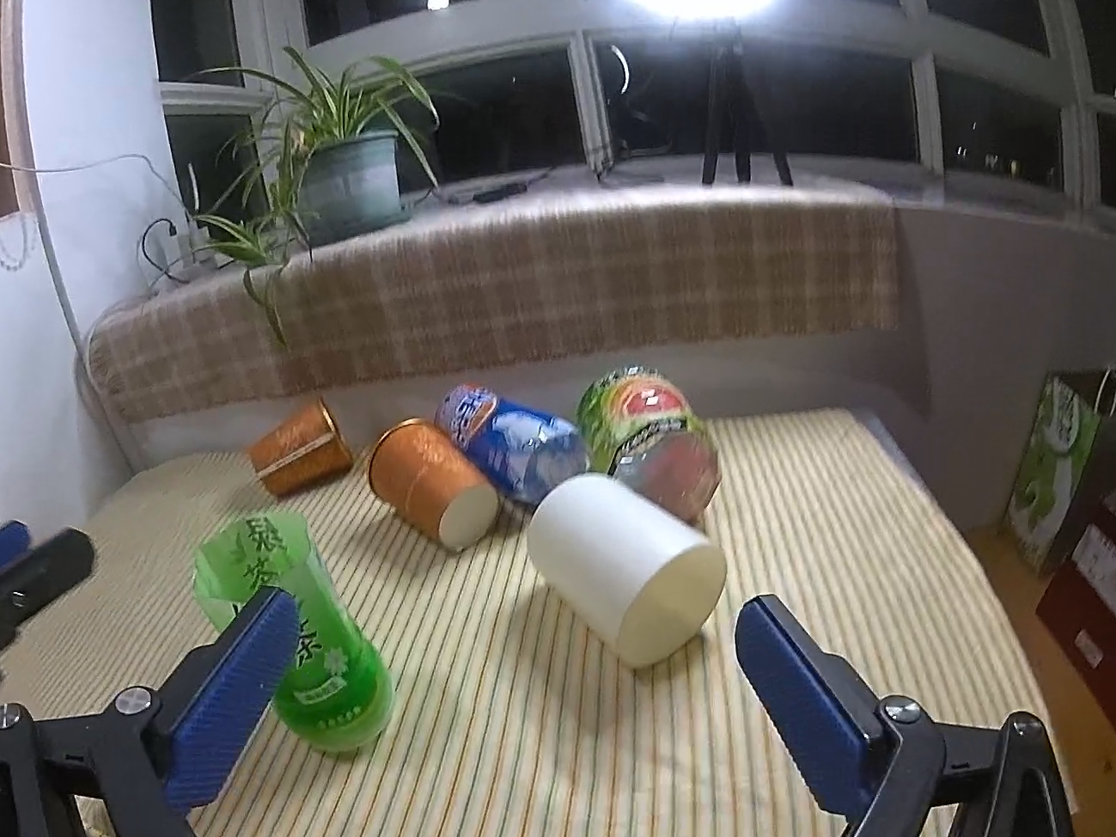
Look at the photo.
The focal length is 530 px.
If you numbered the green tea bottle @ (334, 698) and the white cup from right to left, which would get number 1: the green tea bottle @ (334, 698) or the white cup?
The white cup.
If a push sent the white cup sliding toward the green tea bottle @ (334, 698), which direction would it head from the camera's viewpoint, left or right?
Left.
